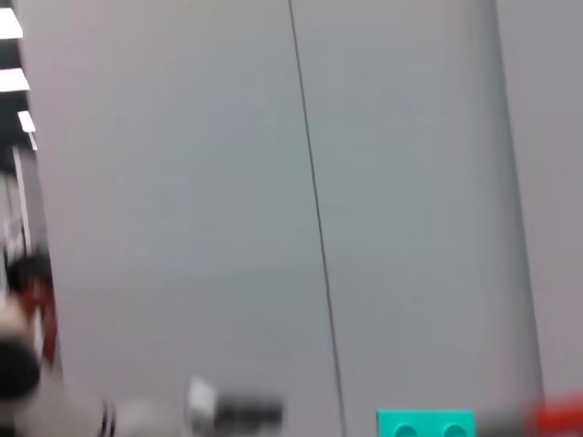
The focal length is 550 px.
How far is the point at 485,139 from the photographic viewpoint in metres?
0.925

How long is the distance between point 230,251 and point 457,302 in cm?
37.9

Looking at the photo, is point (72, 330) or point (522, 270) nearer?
point (72, 330)

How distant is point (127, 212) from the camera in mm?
827

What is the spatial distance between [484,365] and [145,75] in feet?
2.315

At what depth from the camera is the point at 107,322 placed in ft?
2.662

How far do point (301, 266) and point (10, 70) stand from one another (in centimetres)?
224.6

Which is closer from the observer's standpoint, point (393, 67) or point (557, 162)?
point (557, 162)

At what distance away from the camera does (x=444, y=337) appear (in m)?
0.896

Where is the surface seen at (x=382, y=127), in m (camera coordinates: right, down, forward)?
(0.138, -0.152, 0.899)

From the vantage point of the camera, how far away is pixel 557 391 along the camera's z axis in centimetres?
82.4

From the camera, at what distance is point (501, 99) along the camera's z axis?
92.8 cm

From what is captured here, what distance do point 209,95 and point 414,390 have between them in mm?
567

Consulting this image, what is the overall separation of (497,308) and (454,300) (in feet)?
0.249

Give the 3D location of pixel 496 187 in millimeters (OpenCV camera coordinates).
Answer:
(331, -55, 924)

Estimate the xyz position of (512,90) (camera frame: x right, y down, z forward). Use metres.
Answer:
(0.334, -0.202, 0.865)

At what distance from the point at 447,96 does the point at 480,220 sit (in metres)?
0.212

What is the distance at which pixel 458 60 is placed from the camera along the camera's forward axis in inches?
36.12

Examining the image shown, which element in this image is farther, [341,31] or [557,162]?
[341,31]

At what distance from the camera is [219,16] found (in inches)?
34.10

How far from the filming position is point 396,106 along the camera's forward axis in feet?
2.966
